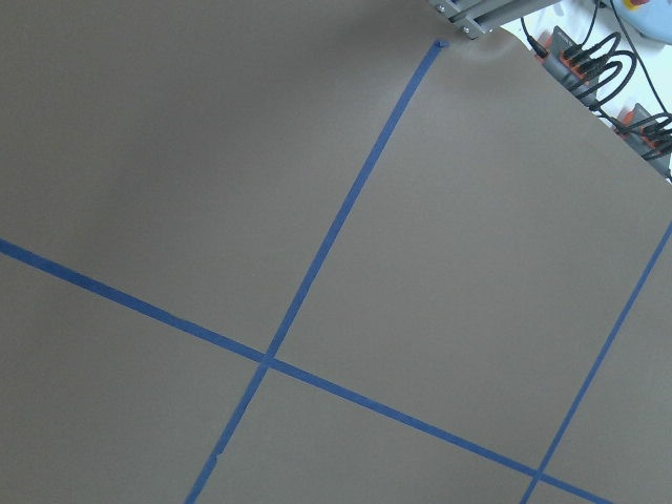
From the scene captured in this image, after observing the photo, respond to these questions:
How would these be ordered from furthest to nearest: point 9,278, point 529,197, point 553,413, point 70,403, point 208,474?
1. point 553,413
2. point 529,197
3. point 208,474
4. point 70,403
5. point 9,278

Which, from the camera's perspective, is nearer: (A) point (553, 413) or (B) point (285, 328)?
(B) point (285, 328)

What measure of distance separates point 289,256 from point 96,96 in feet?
0.68

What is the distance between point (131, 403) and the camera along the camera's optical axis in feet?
1.42

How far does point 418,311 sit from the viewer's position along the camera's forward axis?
0.52m

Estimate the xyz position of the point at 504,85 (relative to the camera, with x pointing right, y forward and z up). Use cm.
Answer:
(17.4, 50.6, 17.6)

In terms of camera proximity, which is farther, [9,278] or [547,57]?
[547,57]

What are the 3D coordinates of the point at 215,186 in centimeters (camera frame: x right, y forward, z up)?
(-10.6, 42.7, 6.0)

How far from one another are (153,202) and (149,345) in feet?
0.41

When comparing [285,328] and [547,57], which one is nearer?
[285,328]

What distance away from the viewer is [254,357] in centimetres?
46.3

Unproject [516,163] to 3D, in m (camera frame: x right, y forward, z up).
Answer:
(0.193, 0.526, 0.099)

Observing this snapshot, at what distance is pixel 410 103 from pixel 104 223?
0.30m

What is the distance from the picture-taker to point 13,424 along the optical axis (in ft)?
1.32

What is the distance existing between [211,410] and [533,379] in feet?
1.23

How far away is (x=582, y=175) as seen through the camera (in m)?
0.56

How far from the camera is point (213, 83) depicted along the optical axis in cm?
41.3

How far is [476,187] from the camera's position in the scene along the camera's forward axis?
515 millimetres

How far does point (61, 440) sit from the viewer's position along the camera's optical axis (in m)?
0.42

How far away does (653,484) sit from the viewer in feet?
2.27

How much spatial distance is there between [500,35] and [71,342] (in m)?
0.49

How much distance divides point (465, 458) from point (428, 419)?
0.08 m

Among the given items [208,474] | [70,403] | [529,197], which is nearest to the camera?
[70,403]
